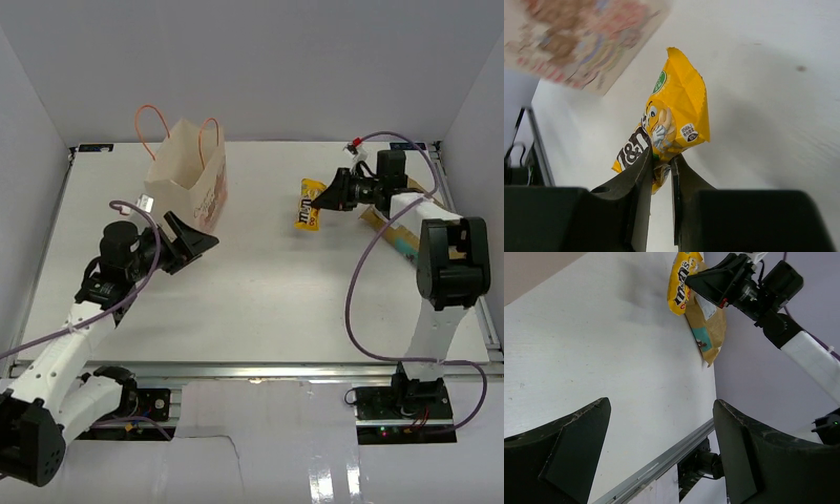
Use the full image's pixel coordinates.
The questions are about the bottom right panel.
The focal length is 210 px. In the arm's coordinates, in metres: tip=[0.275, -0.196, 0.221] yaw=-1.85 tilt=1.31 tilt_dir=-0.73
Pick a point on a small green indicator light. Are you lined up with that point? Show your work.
Small green indicator light: at (835, 422)
Where the gripper would land if lowered vertically: (527, 406)
Offset right in the picture ~ 0.399 m
Offset up in the picture ~ -0.024 m
Picture right, in the arm's axes = (cos(yaw), sin(yaw)) = (cos(-1.85), sin(-1.85)) = (-0.276, -0.961)
Picture up, in the arm's axes = (-sin(yaw), cos(yaw)) = (0.961, -0.276)
Move = offset right * picture right + offset up * picture up = 0.399 * (-0.276, -0.961) + (-0.024) * (0.961, -0.276) = (-0.133, -0.377) m
Target = tip + move = (0.275, -0.196) + (-0.133, -0.377) = (0.142, -0.573) m
Distance to move = sqrt((-0.133)**2 + (-0.377)**2) = 0.400 m
Lined up (within 0.02 m)? 0.400 >= 0.02, so no
